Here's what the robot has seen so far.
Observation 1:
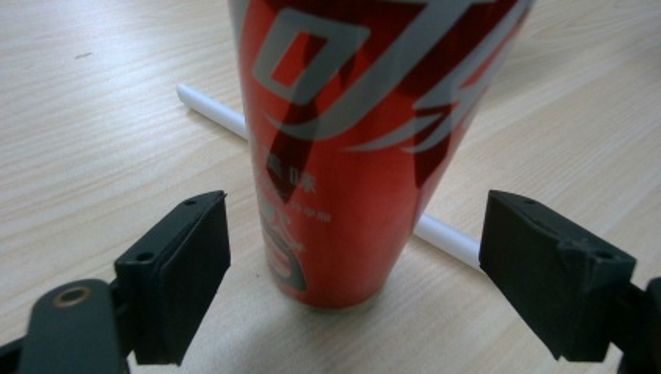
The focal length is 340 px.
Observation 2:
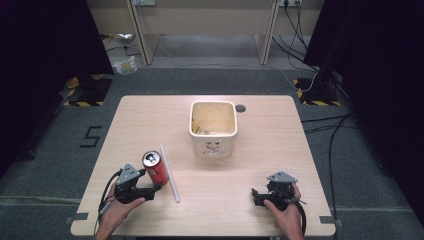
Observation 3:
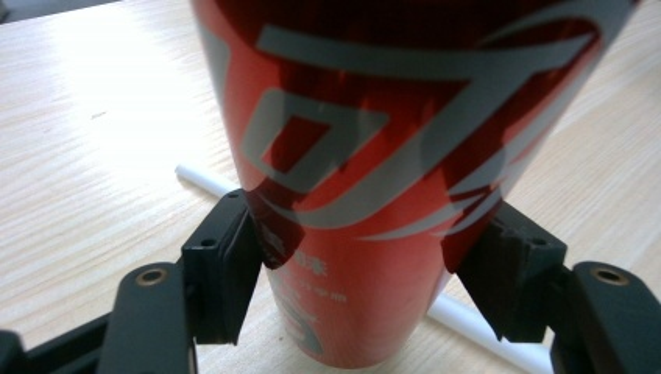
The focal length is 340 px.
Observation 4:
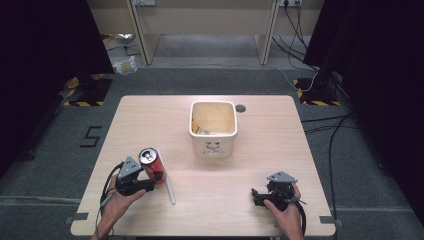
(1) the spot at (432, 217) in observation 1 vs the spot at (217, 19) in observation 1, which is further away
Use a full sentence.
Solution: Of the two, the spot at (432, 217) in observation 1 and the spot at (217, 19) in observation 1, the farther is the spot at (217, 19) in observation 1.
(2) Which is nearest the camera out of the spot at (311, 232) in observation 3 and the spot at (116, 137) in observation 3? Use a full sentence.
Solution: Weighing the spot at (311, 232) in observation 3 against the spot at (116, 137) in observation 3 for camera distance, the nearer is the spot at (311, 232) in observation 3.
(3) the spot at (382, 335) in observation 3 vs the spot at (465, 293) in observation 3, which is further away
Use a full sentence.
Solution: Comparing the spot at (382, 335) in observation 3 with the spot at (465, 293) in observation 3, the object at greater depth is the spot at (465, 293) in observation 3.
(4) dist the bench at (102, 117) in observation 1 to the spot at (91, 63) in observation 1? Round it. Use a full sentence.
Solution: The estimated distance from the spot at (91, 63) in observation 1 to the bench at (102, 117) in observation 1 is 6 centimeters.
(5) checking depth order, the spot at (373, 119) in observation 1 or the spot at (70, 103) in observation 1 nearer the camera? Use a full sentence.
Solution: Comparing the spot at (373, 119) in observation 1 and the spot at (70, 103) in observation 1, the smaller distance from the camera belongs to the spot at (373, 119) in observation 1.
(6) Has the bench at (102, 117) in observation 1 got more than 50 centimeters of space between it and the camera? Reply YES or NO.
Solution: NO
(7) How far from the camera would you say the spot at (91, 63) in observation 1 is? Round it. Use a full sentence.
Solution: The spot at (91, 63) in observation 1 appears at a camera distance of 23 centimeters.
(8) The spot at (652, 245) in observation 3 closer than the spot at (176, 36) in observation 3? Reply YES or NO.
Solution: YES
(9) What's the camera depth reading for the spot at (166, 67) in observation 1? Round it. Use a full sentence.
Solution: The camera is separated from the spot at (166, 67) in observation 1 by 23 centimeters.
